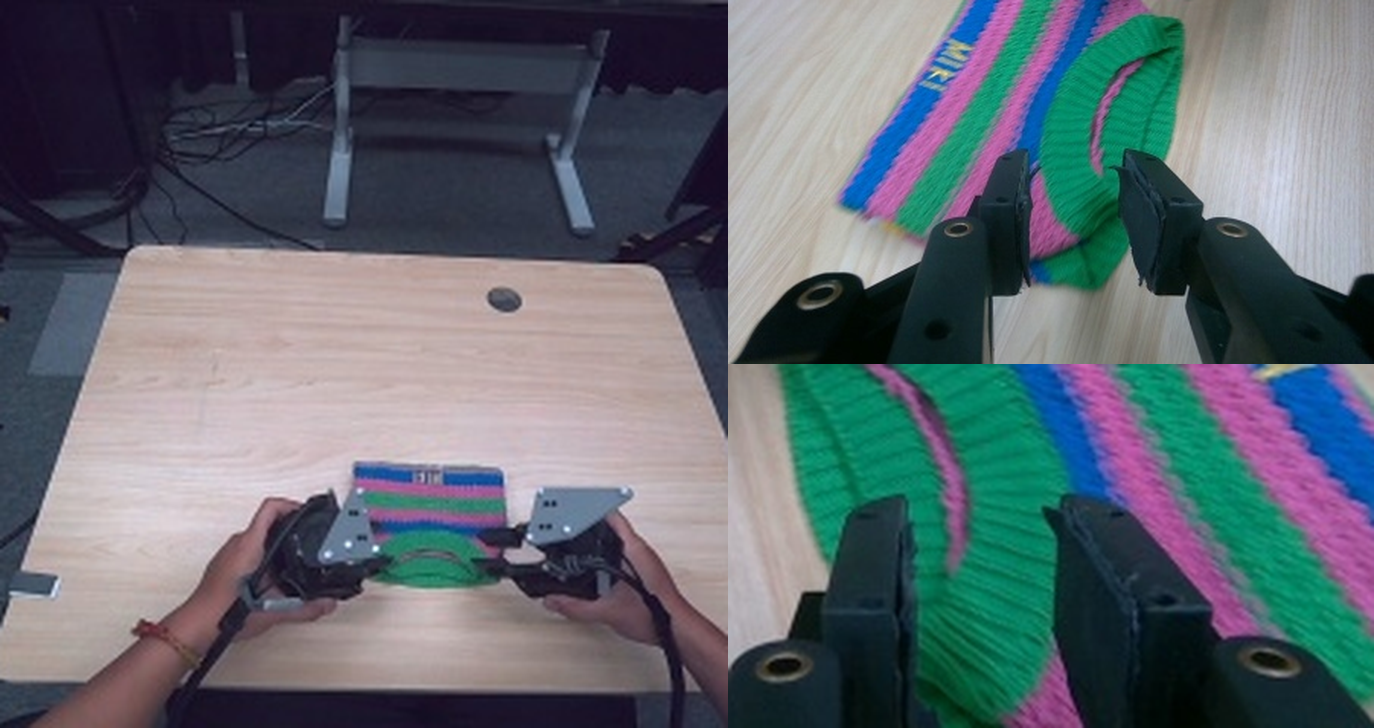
### How far back from the lens is point <1169, 688>? Answer in millimeters.
75 mm

### How far into the scene is point <951, 488>, counting from the camera? Answer in millimeters.
155 mm

### How far away does point <1131, 479> sit from the point where this was shot? Answer in millimeters.
164 mm

### Please tell me whether point <1258, 491> or point <979, 688> is farther from the camera.
point <1258, 491>

### Where along the depth axis is point <777, 410>, counting from the camera? Answer in millimeters.
164 mm

### Would point <1185, 454> be more than 80 mm from the camera in this shot? Yes or no?
yes

